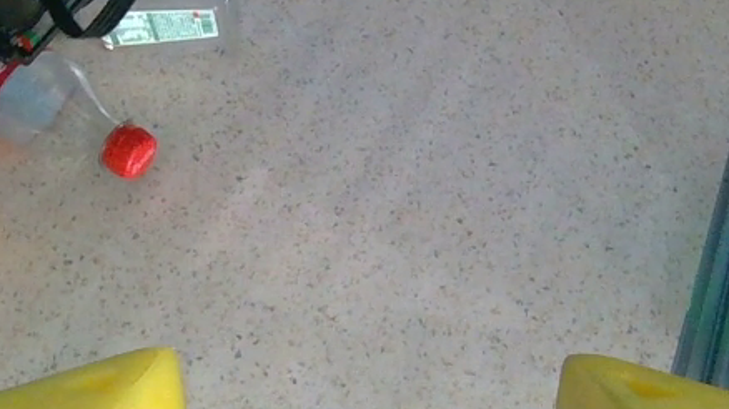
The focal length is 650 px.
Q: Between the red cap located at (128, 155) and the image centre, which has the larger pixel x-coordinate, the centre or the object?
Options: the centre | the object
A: the centre
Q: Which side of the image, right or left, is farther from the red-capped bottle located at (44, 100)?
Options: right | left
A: right
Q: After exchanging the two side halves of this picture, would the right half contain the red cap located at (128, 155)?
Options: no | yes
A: yes
